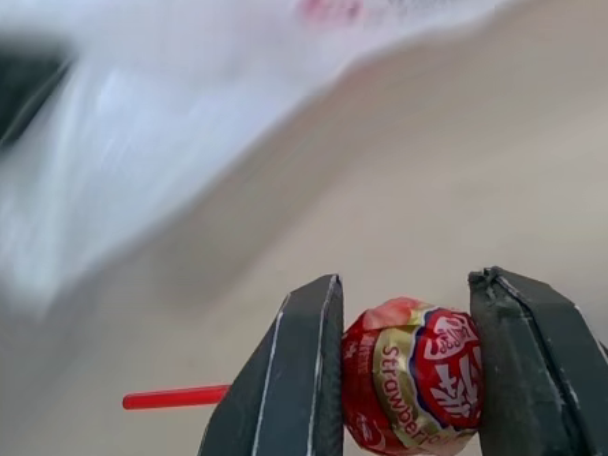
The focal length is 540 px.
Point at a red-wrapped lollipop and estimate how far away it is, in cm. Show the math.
Position in the image: (411, 380)
Endpoints: (412, 299), (412, 455)
Size in the image = 455 - 299 = 156 px
Real size ~ 2.4 cm
Depth = focal length * real size / size in the image = 540 * 2.4 / 156 = 8.3 cm
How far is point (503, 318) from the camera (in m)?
0.075
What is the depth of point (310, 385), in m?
0.066
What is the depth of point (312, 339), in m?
0.074
